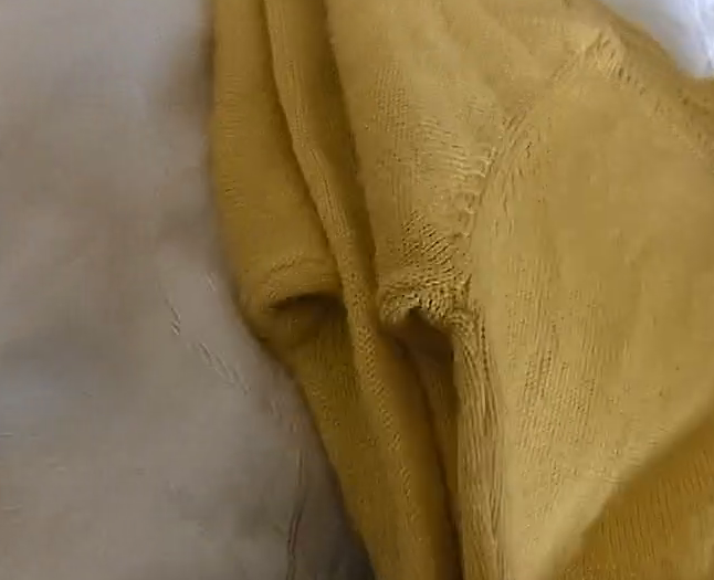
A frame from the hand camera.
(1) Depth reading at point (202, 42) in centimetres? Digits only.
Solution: 18
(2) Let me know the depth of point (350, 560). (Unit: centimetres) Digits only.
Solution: 14
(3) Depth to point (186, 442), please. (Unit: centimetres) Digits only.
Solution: 13
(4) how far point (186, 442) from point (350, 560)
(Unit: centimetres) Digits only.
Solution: 4
